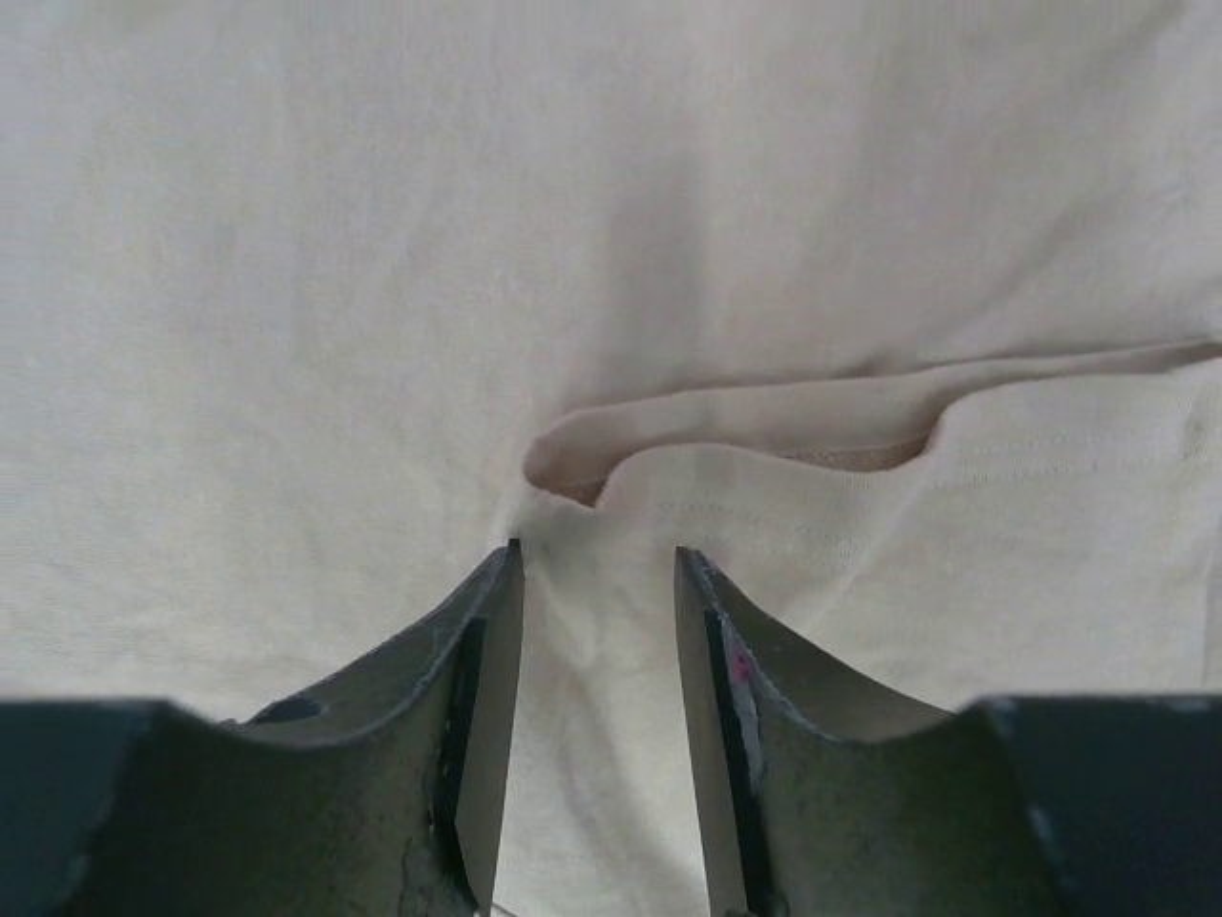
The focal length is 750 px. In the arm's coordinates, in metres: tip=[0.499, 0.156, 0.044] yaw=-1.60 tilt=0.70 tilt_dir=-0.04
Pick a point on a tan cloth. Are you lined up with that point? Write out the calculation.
Tan cloth: at (842, 287)
Spot straight below the gripper: (597, 533)
Offset right in the picture ≈ 0.055 m
Offset up in the picture ≈ 0.056 m
Picture right, in the arm's axes = (cos(yaw), sin(yaw)) = (cos(-1.60), sin(-1.60)) = (-0.029, -1.000)
Picture up, in the arm's axes = (-sin(yaw), cos(yaw)) = (1.000, -0.029)
Move = offset right × picture right + offset up × picture up = 0.055 × (-0.029, -1.000) + 0.056 × (1.000, -0.029) = (0.054, -0.057) m
Target = tip + move = (0.499, 0.156) + (0.054, -0.057) = (0.553, 0.099) m
Length of the move = √(0.054² + (-0.057)²) = 0.079 m
Lined up (within 0.02 m)? 0.079 ≥ 0.02, so no
